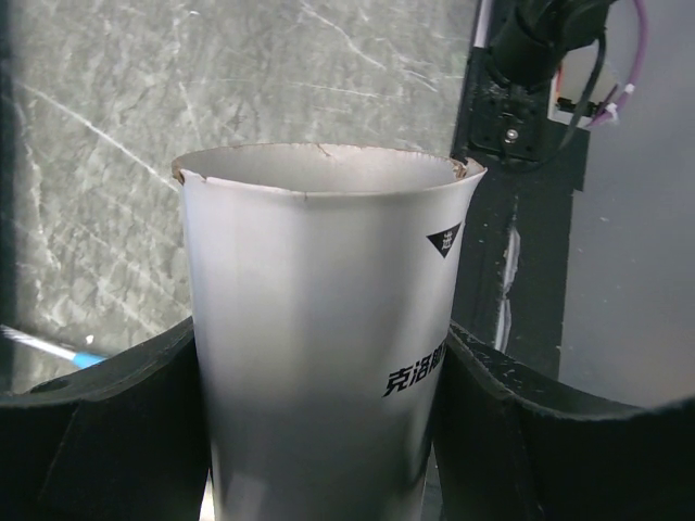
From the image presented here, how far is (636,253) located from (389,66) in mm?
288

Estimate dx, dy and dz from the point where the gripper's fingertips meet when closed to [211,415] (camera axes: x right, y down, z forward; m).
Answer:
(-0.025, 0.017, -0.052)

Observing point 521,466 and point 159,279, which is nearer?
point 521,466

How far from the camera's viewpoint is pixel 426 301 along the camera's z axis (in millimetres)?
82

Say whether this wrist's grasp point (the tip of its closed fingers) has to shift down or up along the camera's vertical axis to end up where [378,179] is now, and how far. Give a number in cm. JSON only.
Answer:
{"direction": "up", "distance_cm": 4.2}

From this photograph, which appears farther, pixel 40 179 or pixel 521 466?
pixel 40 179

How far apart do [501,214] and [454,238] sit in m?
0.320

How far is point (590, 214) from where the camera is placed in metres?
0.383

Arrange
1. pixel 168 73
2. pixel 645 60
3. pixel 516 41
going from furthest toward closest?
pixel 645 60 → pixel 168 73 → pixel 516 41

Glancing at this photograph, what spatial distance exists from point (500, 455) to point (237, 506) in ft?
0.205

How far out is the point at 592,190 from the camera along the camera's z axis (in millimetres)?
389

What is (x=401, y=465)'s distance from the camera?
0.097 m

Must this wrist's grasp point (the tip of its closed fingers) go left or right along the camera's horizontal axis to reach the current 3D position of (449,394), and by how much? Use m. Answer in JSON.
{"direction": "right", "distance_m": 0.031}

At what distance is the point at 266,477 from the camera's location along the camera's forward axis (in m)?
0.090

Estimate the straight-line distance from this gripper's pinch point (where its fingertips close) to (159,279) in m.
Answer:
0.251

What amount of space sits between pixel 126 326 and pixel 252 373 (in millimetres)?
304

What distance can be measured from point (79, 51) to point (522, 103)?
0.429 meters

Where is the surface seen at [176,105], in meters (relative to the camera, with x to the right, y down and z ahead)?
(-0.158, -0.147, 0.395)

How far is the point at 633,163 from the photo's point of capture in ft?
1.309

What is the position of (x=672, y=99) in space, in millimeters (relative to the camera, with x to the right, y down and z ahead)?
(327, -164, 421)

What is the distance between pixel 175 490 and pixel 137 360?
3.1 cm

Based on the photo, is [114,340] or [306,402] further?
[114,340]

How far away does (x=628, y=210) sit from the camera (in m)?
0.386

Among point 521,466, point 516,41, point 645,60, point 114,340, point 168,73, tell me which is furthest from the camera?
point 645,60

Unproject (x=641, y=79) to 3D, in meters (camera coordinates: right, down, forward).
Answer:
(0.299, -0.186, 0.425)

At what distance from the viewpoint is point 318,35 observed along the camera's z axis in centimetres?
42.4

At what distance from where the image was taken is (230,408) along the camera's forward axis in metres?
0.088
